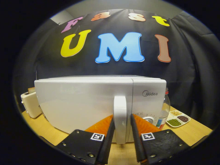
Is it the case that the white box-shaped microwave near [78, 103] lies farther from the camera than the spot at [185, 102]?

No

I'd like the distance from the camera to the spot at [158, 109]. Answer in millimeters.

127

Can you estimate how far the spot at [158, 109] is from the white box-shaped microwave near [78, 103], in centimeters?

17.2

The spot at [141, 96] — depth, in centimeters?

12.7

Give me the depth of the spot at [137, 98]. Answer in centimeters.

12.9

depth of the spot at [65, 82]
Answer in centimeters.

14.4

